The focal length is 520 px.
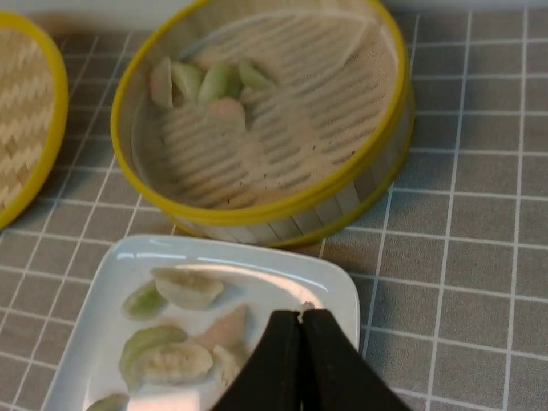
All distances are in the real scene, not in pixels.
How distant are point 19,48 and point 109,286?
11.94 inches

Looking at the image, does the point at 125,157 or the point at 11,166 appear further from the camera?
the point at 11,166

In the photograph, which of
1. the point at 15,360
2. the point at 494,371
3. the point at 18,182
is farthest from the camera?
the point at 18,182

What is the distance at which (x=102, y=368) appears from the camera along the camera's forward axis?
426 mm

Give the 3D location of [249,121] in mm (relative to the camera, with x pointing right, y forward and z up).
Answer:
(-22, 471, 76)

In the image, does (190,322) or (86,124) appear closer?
(190,322)

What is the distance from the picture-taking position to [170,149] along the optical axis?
1.576ft

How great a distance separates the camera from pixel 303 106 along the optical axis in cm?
45.9

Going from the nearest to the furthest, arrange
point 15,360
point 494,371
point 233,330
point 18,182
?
point 494,371, point 233,330, point 15,360, point 18,182

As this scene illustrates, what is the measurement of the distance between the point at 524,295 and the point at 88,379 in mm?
342

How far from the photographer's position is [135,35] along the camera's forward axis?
2.044ft

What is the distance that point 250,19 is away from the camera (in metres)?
0.52

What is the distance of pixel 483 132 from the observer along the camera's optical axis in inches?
16.82

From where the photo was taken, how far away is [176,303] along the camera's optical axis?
0.41m

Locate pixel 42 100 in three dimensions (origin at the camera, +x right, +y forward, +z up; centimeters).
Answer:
(-24.0, 54.5, 10.8)

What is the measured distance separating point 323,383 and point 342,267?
33.0cm

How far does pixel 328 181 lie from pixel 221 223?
0.09 metres

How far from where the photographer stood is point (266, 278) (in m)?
0.41

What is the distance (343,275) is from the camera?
376mm

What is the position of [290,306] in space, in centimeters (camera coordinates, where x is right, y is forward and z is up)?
(1.3, 39.4, -7.7)

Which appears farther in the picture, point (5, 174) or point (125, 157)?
point (5, 174)

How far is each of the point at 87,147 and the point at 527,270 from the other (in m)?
0.44

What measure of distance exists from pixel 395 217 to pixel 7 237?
1.279 feet
